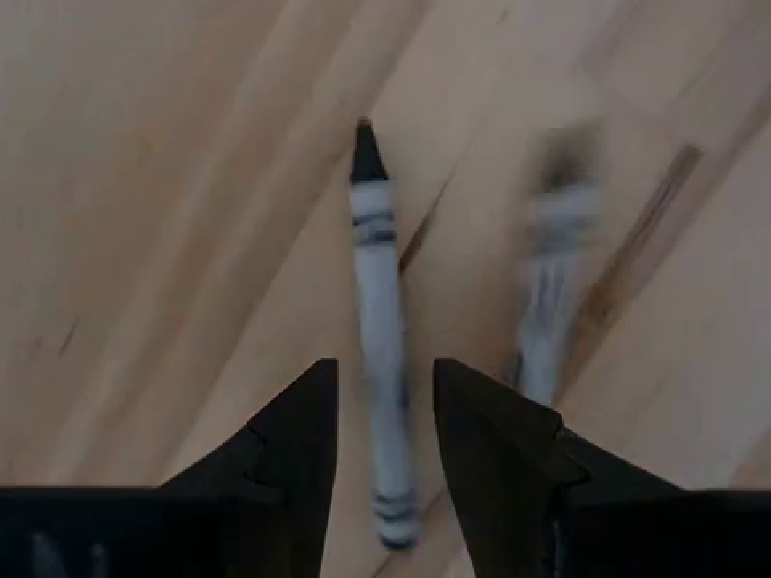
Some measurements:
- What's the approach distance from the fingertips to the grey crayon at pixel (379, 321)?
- 0.6 cm
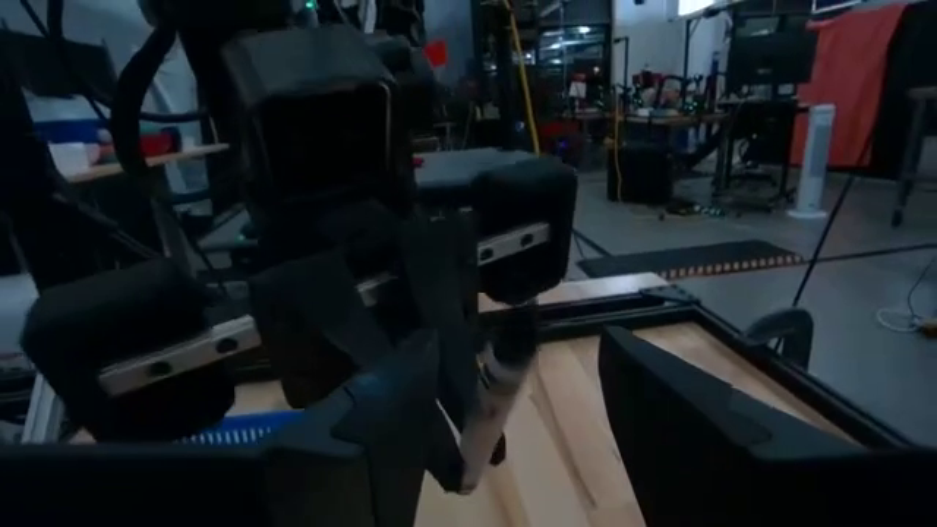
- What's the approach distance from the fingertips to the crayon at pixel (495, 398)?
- 1.6 cm
